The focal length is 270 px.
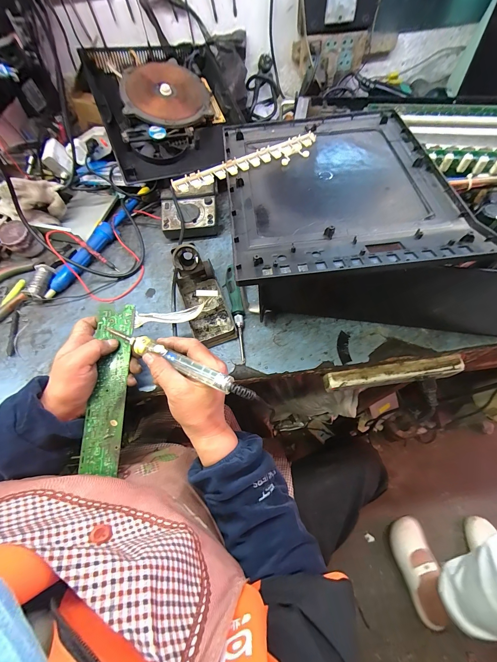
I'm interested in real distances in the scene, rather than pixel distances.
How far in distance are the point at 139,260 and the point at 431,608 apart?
1.274 meters

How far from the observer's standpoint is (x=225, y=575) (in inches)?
9.29

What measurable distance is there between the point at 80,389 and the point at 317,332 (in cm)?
35.1

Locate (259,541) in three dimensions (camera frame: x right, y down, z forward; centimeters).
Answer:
(1.3, 24.3, 30.7)

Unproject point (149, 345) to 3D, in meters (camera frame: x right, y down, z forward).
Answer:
(-0.129, 0.019, 0.350)

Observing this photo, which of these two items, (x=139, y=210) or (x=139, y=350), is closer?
(x=139, y=350)

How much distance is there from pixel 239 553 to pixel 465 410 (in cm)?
120.7

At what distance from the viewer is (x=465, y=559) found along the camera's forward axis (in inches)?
26.82

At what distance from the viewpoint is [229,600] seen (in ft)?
0.700

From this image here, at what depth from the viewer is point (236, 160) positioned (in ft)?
1.310

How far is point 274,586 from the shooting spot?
0.917ft

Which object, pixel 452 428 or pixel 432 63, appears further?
pixel 452 428

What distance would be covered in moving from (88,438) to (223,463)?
0.635ft

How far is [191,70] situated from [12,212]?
0.480 metres

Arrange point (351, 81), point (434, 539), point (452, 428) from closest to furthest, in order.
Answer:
1. point (351, 81)
2. point (434, 539)
3. point (452, 428)

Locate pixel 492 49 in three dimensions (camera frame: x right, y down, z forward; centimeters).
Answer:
(55.2, -63.7, 60.2)

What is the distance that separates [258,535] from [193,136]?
0.707m

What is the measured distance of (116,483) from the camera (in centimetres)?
28.9

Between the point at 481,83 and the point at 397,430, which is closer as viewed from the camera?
the point at 481,83

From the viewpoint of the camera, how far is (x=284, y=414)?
1.153 metres

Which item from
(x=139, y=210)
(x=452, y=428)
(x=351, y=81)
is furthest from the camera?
(x=452, y=428)

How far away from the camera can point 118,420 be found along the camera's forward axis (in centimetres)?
37.2

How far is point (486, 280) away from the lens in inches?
13.89
